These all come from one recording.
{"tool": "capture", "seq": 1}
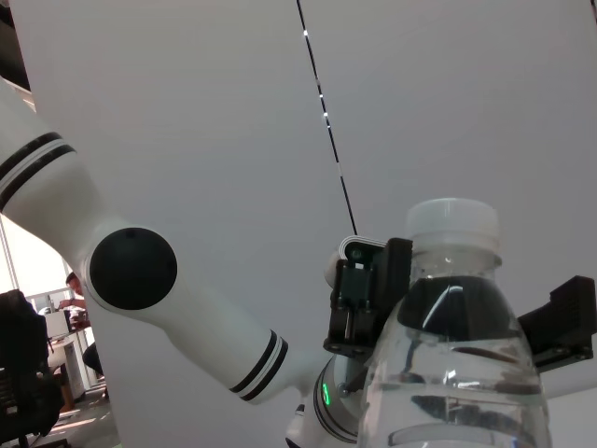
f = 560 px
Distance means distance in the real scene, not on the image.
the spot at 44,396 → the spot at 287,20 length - 10.0 ft
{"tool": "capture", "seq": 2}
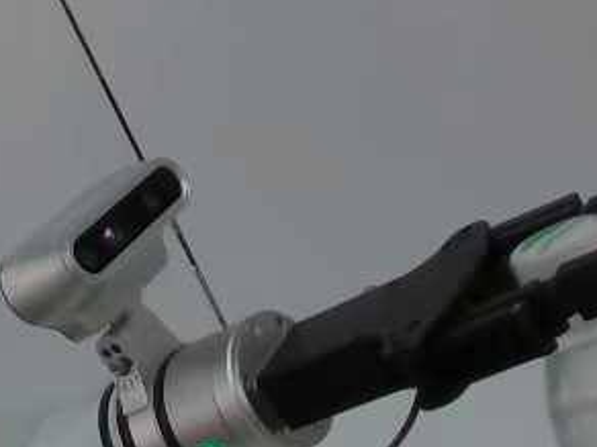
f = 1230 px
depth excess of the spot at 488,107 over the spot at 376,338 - 1.5 ft
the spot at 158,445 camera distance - 1.7 ft
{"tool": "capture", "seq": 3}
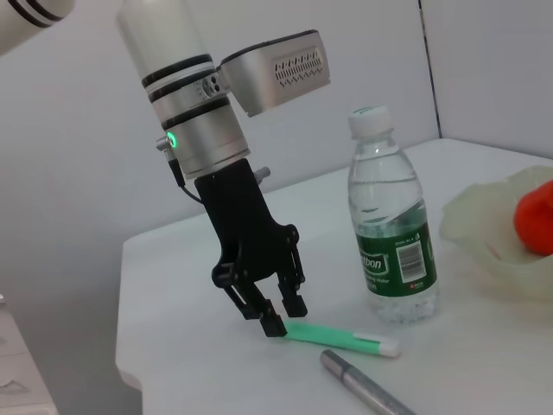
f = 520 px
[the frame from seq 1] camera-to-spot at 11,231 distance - 14.4 ft
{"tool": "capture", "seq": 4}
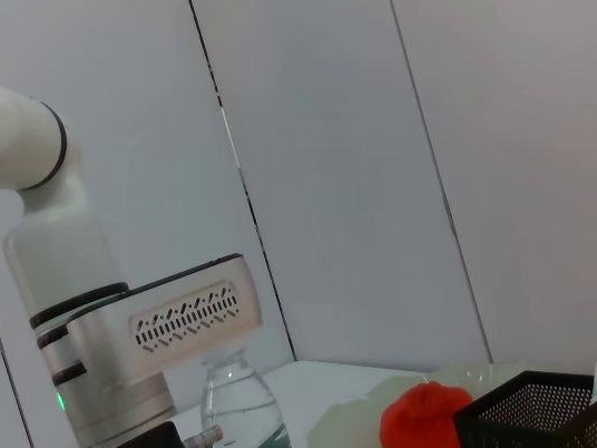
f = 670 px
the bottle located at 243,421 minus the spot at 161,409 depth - 0.3 ft
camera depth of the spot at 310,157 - 3.1 ft
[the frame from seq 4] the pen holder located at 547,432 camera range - 1.1 ft
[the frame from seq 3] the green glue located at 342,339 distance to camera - 1.4 ft
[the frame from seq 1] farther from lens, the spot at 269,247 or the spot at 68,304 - The spot at 68,304
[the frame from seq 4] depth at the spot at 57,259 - 1.3 ft
